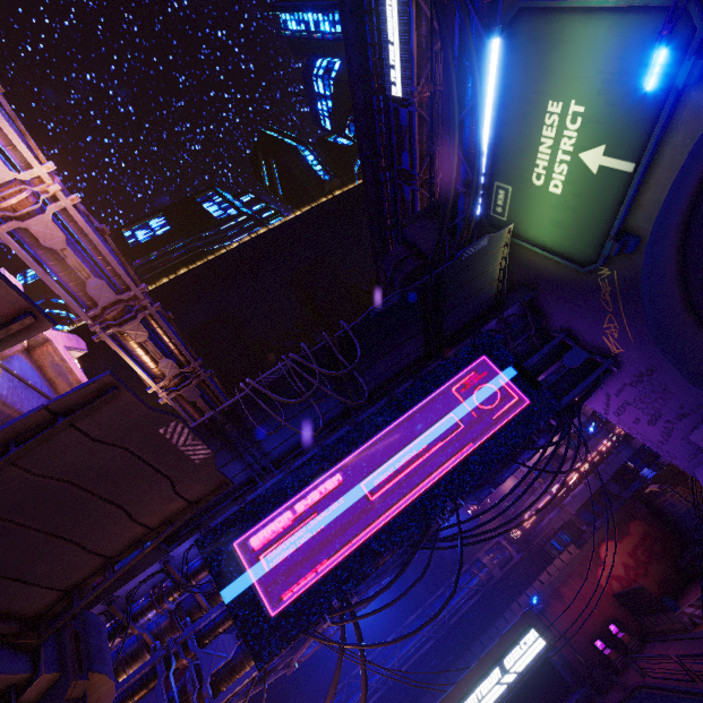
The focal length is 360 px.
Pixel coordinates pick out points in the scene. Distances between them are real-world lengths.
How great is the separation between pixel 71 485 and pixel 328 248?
7818 centimetres

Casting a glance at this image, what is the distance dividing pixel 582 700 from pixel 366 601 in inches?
1008

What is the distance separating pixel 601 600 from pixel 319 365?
1252 inches

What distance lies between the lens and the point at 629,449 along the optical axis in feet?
114

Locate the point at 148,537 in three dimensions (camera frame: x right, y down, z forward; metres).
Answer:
(-4.10, 3.75, 7.23)

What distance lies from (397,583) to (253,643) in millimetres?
45692

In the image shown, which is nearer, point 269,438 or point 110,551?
point 110,551

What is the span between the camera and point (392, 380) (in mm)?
15047

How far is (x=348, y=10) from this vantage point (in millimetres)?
33983

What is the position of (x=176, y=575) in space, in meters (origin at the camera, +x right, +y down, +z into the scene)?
(-6.05, 7.72, 12.31)

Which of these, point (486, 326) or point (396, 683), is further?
point (396, 683)

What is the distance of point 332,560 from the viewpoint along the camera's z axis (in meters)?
12.1

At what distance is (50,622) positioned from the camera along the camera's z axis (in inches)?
271

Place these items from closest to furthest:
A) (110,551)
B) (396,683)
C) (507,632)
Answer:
(110,551) → (507,632) → (396,683)

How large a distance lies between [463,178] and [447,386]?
1045 centimetres

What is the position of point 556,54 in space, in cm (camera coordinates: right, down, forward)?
(623, -903, 1121)

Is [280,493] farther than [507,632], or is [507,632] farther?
[280,493]

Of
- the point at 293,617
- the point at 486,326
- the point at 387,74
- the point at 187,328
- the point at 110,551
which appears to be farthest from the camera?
the point at 187,328

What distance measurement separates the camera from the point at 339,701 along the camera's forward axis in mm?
26311

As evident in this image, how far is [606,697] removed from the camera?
23564 mm

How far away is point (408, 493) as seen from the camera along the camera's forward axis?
13100 mm

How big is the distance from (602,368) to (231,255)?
244 feet

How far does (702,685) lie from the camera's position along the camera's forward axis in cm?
1708
